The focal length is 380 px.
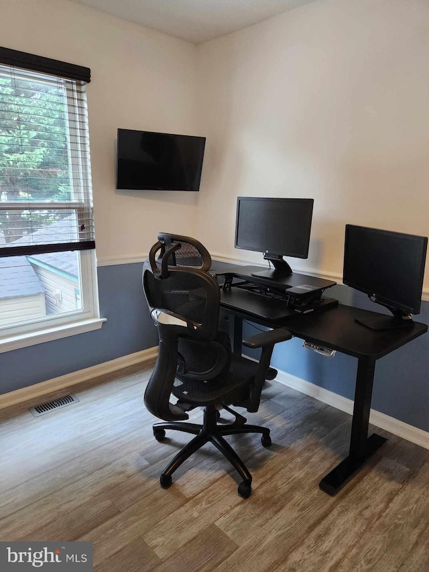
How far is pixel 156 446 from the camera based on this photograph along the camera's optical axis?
2148 millimetres

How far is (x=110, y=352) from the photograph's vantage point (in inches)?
119

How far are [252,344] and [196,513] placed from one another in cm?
80

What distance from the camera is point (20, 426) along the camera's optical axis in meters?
2.31

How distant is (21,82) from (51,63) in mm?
217

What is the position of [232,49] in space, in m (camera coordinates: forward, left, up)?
(2.87, -0.13, 1.77)

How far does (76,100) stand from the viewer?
8.38ft

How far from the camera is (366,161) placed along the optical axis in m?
2.24

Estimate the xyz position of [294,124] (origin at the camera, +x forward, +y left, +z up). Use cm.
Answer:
(257, -54, 108)

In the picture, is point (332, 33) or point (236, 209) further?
point (236, 209)

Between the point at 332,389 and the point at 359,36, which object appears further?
the point at 332,389

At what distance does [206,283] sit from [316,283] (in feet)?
3.38

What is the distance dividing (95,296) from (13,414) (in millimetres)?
952

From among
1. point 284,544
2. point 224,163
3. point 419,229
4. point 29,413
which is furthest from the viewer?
point 224,163

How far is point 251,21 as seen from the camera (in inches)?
104

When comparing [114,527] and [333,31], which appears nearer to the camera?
[114,527]

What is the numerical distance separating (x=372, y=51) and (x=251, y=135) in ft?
3.15

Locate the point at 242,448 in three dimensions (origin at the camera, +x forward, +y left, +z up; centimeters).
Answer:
(214, -16, -91)

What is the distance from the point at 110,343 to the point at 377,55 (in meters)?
2.60

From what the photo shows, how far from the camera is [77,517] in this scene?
1.68 metres

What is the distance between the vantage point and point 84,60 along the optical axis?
8.27 ft

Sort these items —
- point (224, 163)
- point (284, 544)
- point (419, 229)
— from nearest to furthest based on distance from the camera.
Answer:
point (284, 544) < point (419, 229) < point (224, 163)

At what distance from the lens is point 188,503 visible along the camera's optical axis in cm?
177
